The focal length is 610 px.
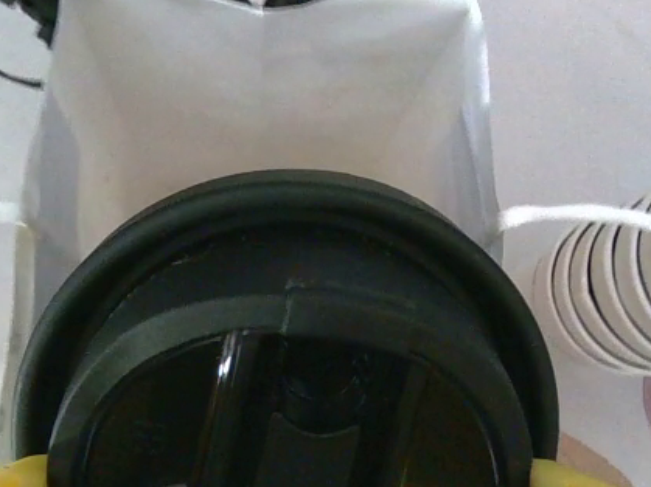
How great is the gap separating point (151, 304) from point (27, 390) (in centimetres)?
3.0

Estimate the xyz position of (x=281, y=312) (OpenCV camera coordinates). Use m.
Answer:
(-0.005, 0.009, 0.075)

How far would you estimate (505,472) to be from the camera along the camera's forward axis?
0.278ft

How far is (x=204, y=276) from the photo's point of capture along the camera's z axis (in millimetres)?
82

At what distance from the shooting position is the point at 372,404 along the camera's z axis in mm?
82

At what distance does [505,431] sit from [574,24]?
0.485 meters

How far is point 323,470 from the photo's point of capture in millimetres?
82

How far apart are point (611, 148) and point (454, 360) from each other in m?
0.449

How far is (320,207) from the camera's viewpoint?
9.0 cm

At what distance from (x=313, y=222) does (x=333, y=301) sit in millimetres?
19

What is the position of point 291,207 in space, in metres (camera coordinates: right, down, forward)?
(-0.005, -0.005, 0.090)

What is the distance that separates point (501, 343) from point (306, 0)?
16.8cm

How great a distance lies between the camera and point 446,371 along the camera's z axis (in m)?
0.079

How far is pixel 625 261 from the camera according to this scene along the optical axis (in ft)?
0.870

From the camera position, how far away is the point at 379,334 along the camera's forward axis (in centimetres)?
7.6

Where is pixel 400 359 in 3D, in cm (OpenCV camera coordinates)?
(1.0, 1.5, 8.0)

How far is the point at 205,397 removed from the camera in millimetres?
81

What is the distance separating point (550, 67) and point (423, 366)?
457mm
